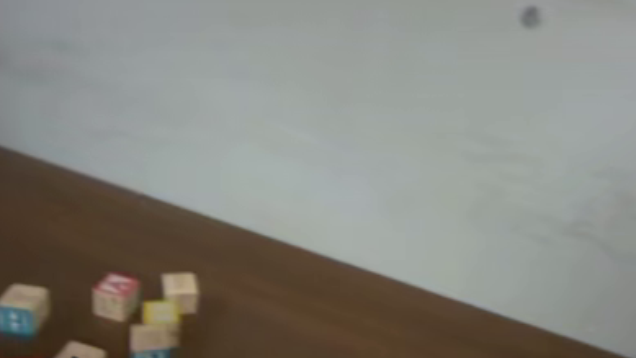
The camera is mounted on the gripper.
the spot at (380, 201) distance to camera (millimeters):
623
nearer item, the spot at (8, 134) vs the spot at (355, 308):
spot at (355, 308)
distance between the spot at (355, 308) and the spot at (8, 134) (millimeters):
550
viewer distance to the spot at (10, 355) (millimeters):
454
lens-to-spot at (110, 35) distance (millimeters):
661
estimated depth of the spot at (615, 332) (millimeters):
588
